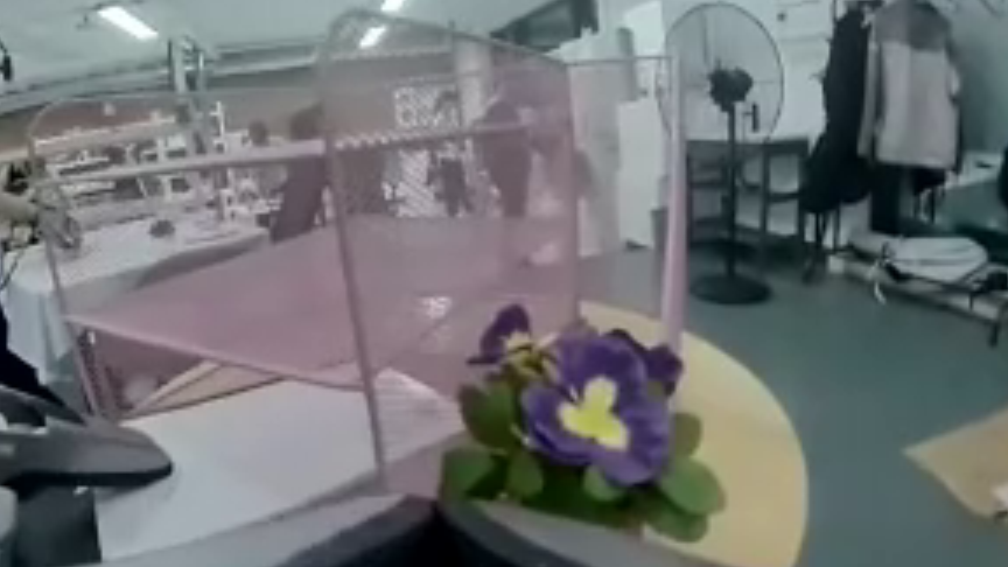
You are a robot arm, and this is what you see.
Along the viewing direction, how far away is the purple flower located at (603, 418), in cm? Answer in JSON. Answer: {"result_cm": 19.6}
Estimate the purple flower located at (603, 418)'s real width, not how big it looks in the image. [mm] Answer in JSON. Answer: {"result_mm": 52}
